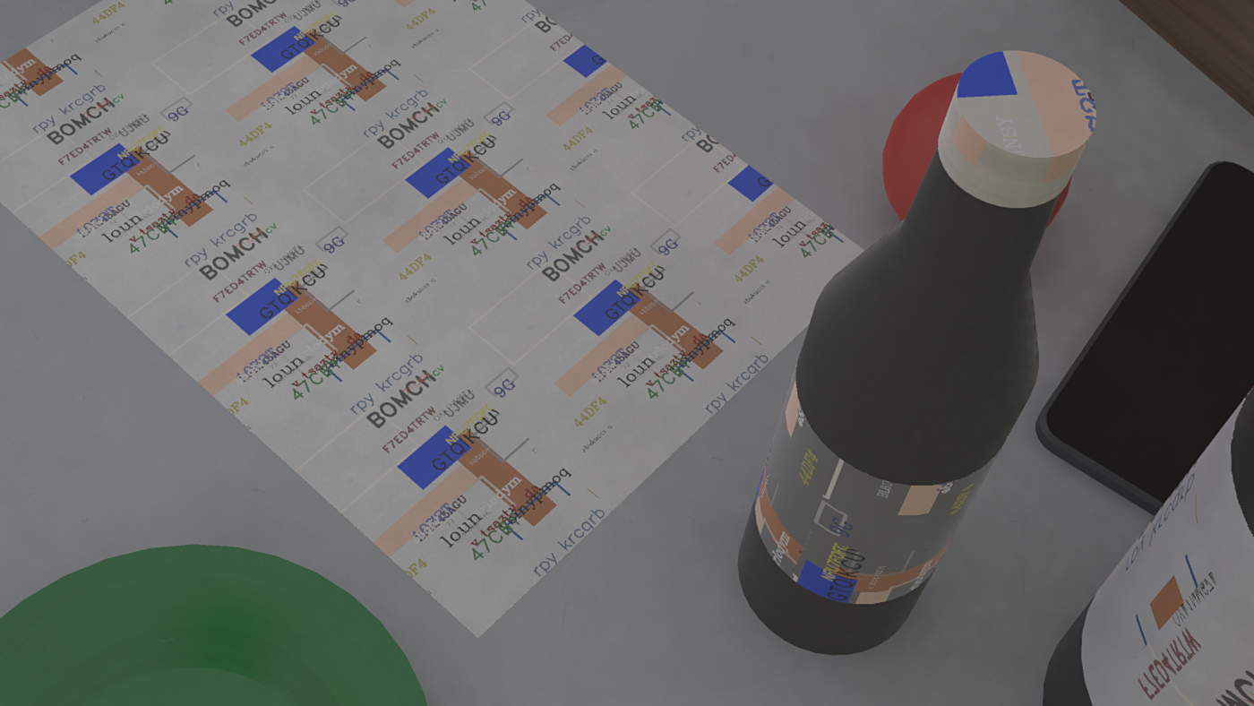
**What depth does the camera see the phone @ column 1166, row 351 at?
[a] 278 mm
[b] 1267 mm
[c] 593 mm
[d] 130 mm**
c

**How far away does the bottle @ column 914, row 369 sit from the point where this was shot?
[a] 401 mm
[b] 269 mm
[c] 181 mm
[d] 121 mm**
a

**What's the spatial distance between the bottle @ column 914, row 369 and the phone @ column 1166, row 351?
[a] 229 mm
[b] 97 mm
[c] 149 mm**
a

